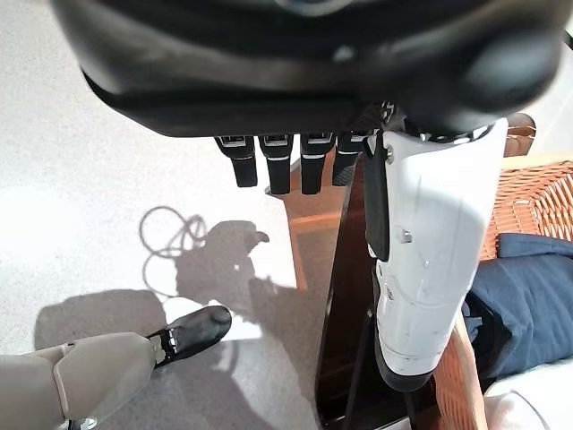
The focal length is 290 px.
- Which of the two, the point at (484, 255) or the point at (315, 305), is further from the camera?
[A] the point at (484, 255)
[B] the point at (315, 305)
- [B]
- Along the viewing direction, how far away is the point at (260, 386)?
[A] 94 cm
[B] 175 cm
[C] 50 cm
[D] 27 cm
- [C]
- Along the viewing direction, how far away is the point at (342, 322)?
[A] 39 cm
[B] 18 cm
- [A]
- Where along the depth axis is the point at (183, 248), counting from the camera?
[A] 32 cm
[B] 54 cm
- [B]
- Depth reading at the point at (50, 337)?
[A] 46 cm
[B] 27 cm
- [A]
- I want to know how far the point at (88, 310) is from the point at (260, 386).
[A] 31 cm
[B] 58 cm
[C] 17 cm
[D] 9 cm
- [A]
